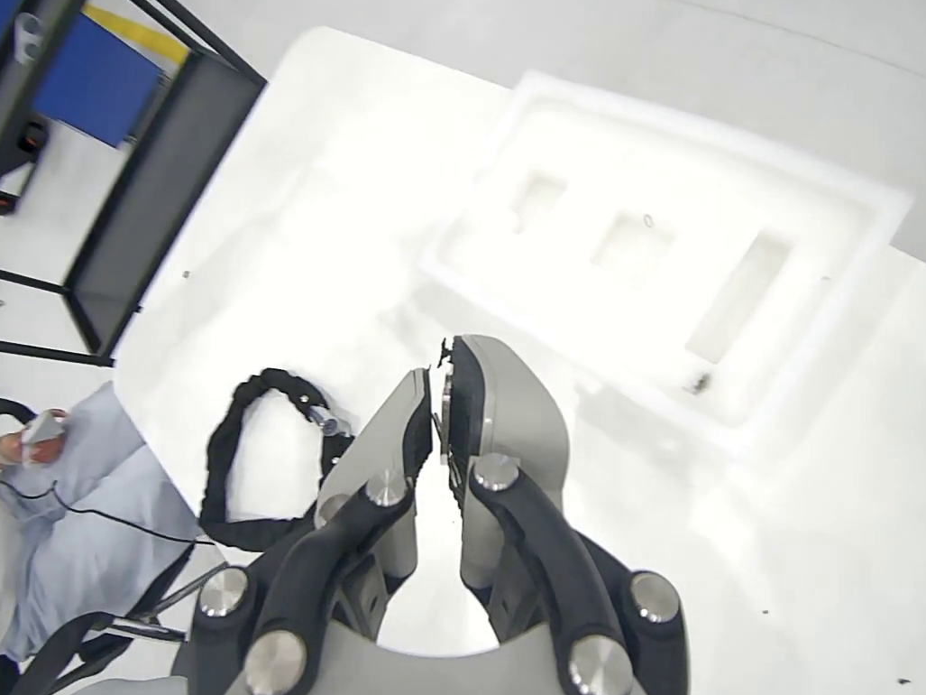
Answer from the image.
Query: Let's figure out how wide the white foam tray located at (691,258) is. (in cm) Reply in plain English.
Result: Width-wise, the white foam tray located at (691,258) comes in at 20.6 cm.
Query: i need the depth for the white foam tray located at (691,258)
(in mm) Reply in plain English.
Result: The white foam tray located at (691,258) has a depth from the camera of 316 mm.
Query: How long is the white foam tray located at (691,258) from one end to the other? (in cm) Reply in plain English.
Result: A ruler laid along the white foam tray located at (691,258) would read about 30.9 cm.
